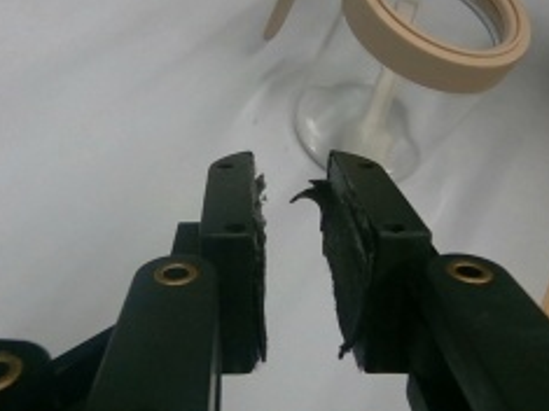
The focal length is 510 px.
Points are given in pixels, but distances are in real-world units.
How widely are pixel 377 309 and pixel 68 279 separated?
0.16 m

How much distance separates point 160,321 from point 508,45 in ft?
0.66

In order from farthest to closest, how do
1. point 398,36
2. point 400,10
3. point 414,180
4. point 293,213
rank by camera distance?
1. point 414,180
2. point 293,213
3. point 400,10
4. point 398,36

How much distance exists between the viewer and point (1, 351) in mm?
62

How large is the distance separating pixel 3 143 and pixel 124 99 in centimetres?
6.2

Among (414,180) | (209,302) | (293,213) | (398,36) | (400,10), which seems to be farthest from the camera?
(414,180)

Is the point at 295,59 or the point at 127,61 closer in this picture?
the point at 127,61

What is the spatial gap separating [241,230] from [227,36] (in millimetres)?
245

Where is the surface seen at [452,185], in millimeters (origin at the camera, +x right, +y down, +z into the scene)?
(101, -11, 292)

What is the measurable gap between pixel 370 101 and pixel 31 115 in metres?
0.16

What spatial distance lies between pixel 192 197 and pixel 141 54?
3.66 inches

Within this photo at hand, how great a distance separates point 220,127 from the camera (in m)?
0.27

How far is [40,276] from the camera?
0.663 ft

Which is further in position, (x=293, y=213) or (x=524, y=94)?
(x=524, y=94)

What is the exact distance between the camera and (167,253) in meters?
0.22

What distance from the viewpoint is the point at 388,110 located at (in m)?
0.23

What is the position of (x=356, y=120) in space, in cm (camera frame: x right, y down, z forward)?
(3.9, -4.1, 24.7)

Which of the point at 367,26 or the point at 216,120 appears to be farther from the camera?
the point at 216,120

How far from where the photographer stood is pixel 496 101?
34.3 centimetres

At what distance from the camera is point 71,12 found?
27.7 centimetres

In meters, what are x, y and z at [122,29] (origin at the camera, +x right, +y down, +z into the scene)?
(-0.086, -0.100, 0.282)

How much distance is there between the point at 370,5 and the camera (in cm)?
20.1

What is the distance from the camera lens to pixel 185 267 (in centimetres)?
7.6
